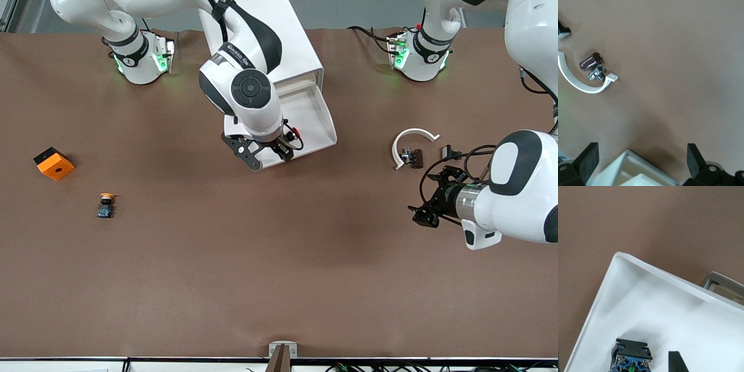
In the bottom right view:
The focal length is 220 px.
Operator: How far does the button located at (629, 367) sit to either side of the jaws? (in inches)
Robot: 0.5 in to the right, approximately.
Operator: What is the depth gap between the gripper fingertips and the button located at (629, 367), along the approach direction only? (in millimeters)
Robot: Looks like 28 mm.
